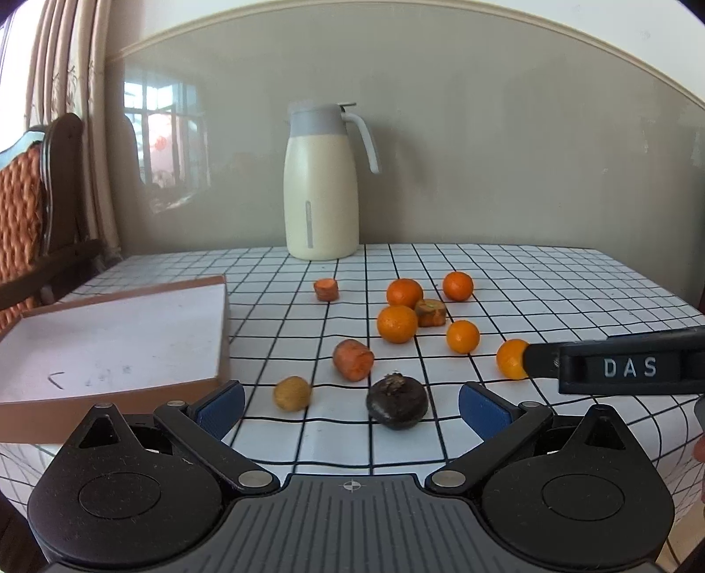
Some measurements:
Find the real distance, not the image one, between the checked tablecloth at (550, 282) and the cream jug at (321, 185). Use centimeters.
39.9
Is the dark shrivelled fruit at (396, 400) or is the carrot stub the farther one from the camera?
carrot stub
please estimate depth for the small yellowish fruit at (292, 393)
Use centimeters.
22.4
Would the carrot stub make it through a 8 cm-wide passage? Reply YES or NO.
YES
Camera distance of the shallow brown box? Use centimeters.
31.7
